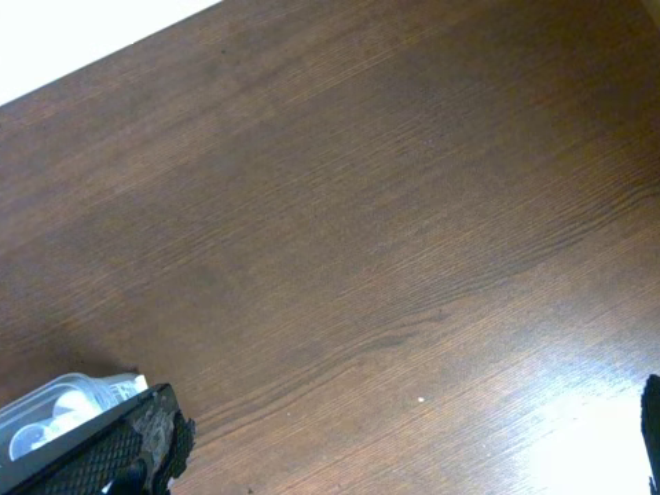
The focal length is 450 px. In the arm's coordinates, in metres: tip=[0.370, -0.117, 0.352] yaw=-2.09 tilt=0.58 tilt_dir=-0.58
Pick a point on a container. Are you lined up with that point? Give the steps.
Container: at (74, 398)
Where the gripper would land: (379, 332)
Offset right in the picture ≈ -0.235 m
Offset up in the picture ≈ -0.046 m
Picture right, in the arm's axes = (cos(yaw), sin(yaw)) = (cos(-2.09), sin(-2.09)) = (-0.496, -0.868)
Picture up, in the arm's axes = (-sin(yaw), cos(yaw)) = (0.868, -0.496)
Move = offset right * picture right + offset up * picture up = -0.235 * (-0.496, -0.868) + (-0.046) * (0.868, -0.496) = (0.077, 0.227) m
New position = tip + move = (0.370, -0.117) + (0.077, 0.227) = (0.447, 0.110) m
Distance to move = sqrt(0.077^2 + 0.227^2) = 0.240 m
Lined up (within 0.02 m)? 0.240 >= 0.02, so no
